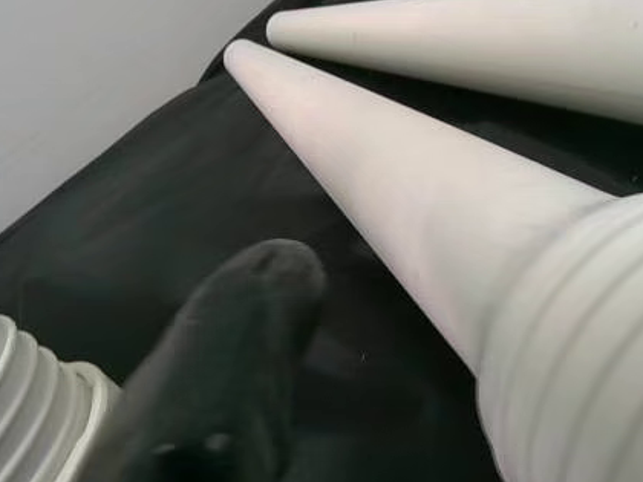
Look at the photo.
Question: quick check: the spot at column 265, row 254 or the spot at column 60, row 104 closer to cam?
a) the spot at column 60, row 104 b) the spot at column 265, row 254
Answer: b

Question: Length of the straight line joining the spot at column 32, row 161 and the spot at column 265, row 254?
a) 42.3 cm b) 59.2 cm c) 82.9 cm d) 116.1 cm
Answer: a

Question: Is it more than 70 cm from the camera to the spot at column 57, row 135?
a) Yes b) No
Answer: b

